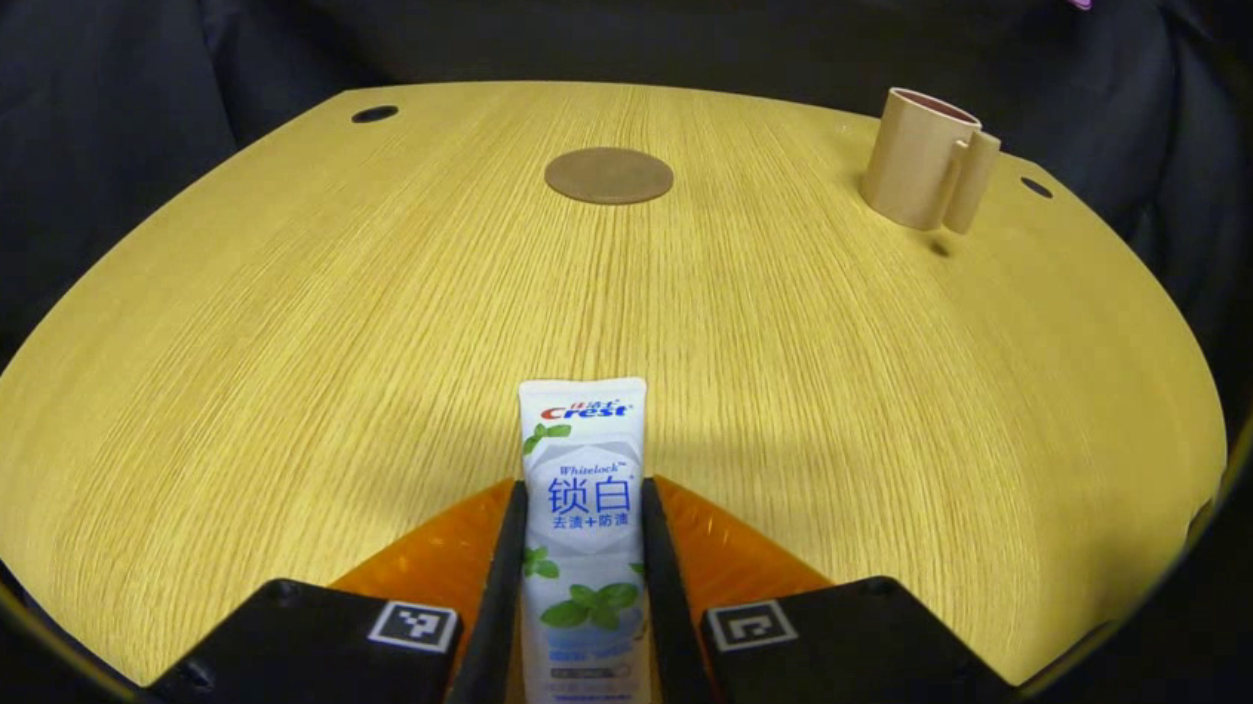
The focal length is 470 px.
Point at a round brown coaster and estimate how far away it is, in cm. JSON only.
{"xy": [608, 177], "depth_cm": 34.9}
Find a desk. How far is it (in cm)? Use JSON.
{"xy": [315, 347], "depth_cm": 20.6}
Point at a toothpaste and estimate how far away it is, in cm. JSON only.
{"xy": [582, 555], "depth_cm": 11.1}
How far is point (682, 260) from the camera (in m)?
0.271
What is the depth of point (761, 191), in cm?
34.4
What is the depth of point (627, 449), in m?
0.133
